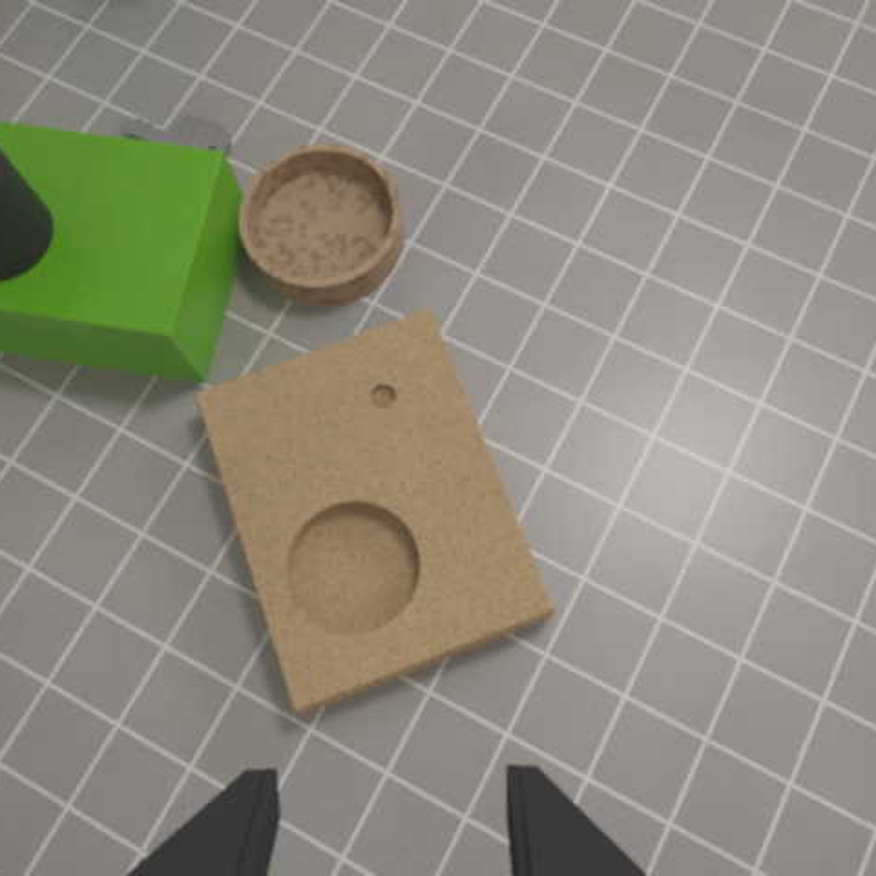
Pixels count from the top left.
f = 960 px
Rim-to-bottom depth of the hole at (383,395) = 4 mm
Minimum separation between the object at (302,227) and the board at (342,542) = 19 mm
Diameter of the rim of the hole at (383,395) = 8 mm
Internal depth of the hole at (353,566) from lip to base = 9 mm
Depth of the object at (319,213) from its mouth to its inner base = 12 mm
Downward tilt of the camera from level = 72°
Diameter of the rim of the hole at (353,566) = 40 mm
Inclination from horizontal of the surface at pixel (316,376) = 0°
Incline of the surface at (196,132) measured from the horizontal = 0°
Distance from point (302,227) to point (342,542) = 115 mm
